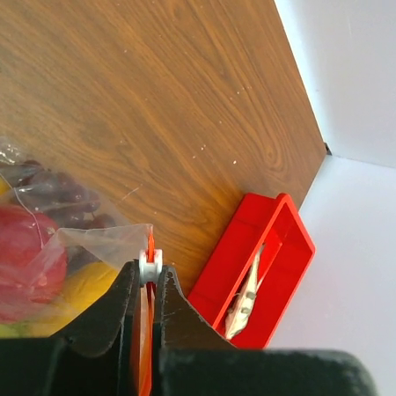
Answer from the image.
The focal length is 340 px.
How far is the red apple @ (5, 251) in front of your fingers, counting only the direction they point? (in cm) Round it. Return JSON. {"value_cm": 4}
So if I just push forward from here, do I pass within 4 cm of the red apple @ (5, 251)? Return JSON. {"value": false}
